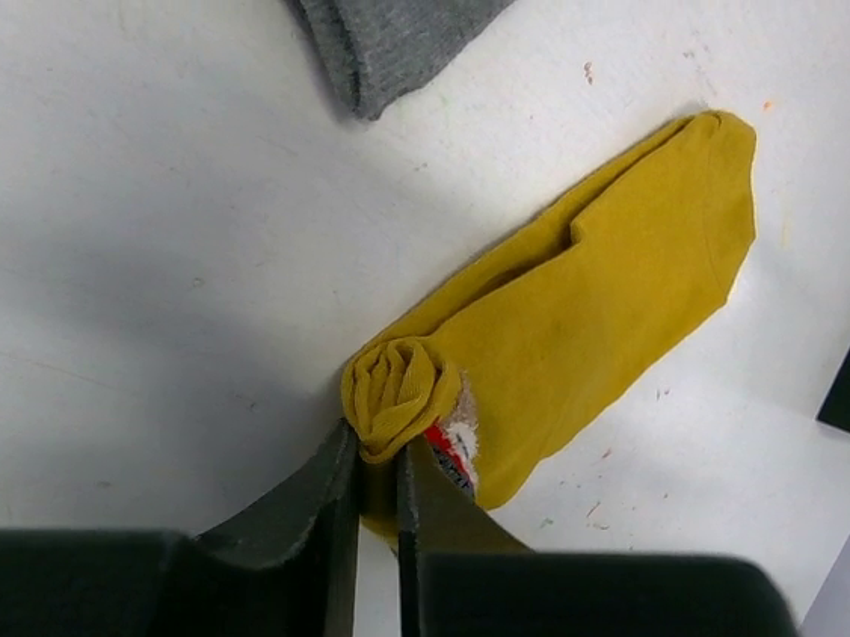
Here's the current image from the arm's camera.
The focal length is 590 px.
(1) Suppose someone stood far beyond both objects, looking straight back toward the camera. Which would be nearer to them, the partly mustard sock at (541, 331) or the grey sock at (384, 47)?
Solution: the partly mustard sock
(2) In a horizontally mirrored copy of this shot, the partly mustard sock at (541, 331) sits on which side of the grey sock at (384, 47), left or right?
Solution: left
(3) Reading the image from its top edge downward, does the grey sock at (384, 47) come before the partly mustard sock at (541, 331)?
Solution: yes
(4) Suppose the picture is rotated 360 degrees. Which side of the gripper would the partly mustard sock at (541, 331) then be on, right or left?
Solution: right
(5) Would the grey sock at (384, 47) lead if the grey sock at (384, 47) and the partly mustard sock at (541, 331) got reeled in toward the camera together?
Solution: yes
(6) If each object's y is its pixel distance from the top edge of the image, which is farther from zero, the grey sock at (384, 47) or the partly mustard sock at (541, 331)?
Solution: the partly mustard sock
